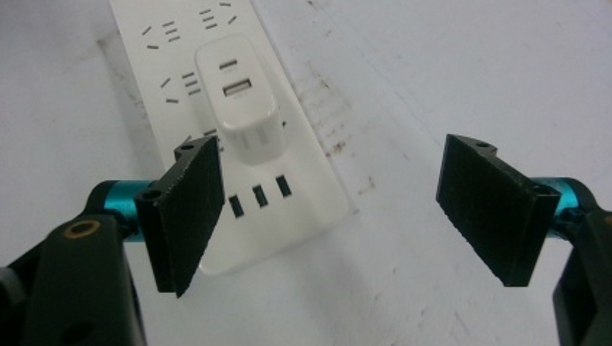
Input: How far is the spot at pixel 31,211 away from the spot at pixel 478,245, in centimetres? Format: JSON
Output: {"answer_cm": 24.7}
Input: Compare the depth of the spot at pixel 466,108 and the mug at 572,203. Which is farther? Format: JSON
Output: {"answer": null}
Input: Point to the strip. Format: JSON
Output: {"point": [289, 216]}
